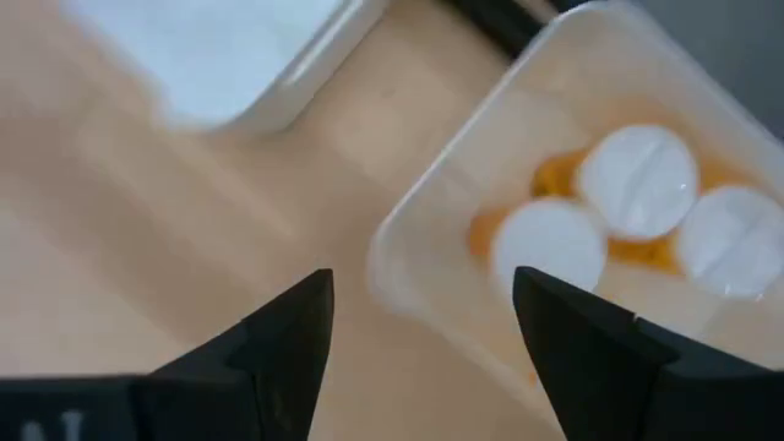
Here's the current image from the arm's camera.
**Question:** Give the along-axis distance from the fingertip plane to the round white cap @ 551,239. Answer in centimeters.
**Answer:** 4.8 centimeters.

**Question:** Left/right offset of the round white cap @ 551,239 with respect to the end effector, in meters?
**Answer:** Right by 0.053 meters.

